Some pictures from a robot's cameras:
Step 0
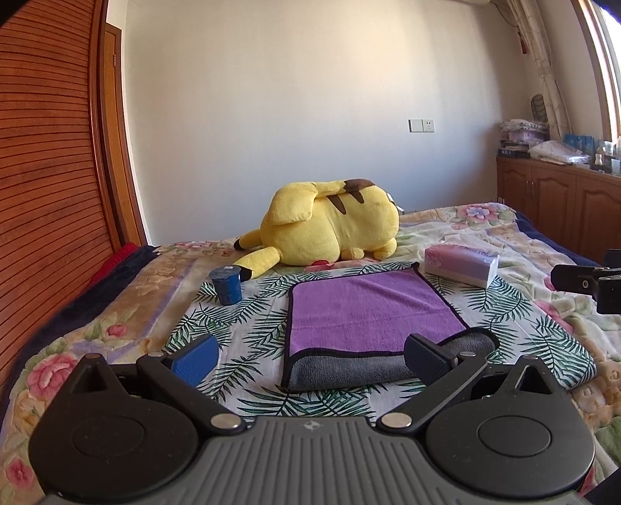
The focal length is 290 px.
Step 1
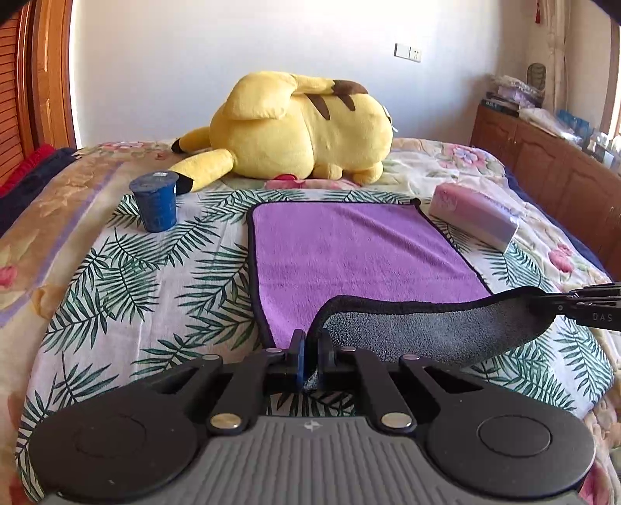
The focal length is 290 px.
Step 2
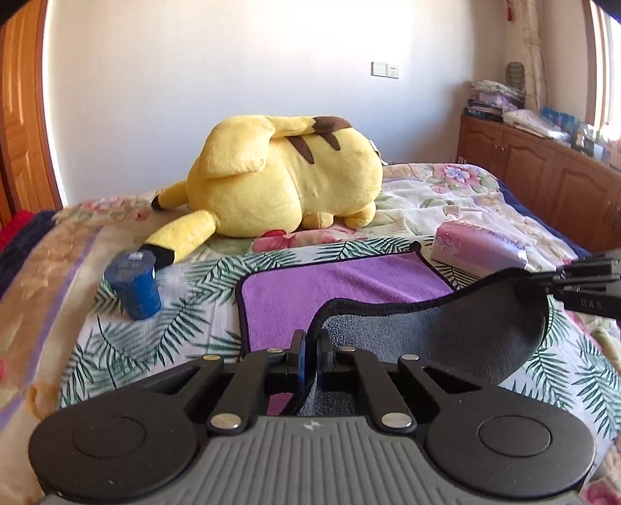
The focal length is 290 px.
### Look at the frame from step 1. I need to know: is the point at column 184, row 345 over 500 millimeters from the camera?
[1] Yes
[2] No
[2] No

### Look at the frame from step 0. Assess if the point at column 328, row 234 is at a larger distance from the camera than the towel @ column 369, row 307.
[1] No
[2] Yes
[2] Yes

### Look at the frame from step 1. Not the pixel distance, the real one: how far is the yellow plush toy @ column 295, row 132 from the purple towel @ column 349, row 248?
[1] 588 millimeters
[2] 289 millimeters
[2] 289 millimeters

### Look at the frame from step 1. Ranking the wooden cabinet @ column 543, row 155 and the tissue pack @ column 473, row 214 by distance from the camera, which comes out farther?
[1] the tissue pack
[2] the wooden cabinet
[2] the wooden cabinet

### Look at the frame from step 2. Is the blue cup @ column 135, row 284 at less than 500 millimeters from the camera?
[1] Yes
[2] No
[1] Yes

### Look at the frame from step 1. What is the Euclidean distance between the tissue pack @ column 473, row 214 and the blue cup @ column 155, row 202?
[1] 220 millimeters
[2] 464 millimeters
[2] 464 millimeters

